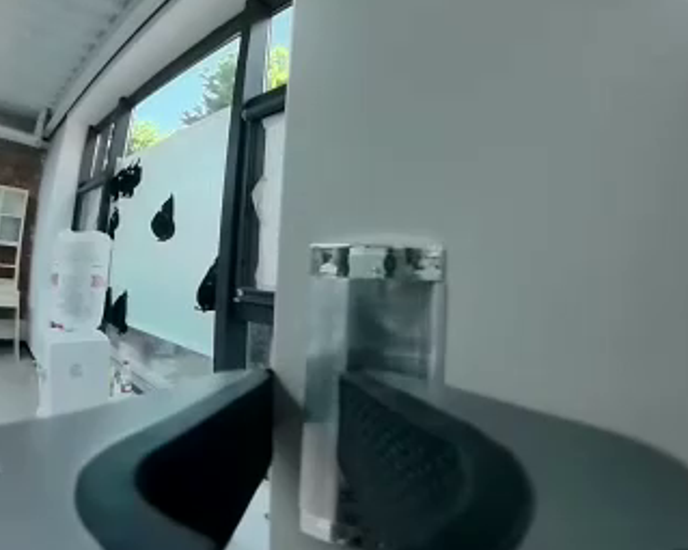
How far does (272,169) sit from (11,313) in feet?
12.338

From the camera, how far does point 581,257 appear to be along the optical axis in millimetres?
104

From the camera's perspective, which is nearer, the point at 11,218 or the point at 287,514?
the point at 287,514

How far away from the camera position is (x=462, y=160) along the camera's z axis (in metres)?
0.107

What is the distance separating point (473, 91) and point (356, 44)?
4.8 cm

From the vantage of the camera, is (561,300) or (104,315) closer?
(561,300)

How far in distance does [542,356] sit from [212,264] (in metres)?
1.498

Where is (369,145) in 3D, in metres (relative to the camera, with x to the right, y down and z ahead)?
(0.010, -0.045, 0.108)

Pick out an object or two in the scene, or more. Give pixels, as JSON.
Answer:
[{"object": "door", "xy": [587, 205]}]

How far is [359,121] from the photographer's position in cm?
10.8

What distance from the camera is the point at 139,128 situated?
2.056 meters

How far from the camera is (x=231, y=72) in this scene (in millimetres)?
1448

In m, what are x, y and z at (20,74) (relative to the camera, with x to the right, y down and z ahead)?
(-3.046, -1.760, 1.803)

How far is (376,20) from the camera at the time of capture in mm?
104

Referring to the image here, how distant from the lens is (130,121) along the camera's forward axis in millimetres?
2152

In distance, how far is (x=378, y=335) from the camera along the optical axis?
0.111 m

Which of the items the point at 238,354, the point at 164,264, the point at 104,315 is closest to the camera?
the point at 238,354

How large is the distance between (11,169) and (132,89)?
2.219 metres
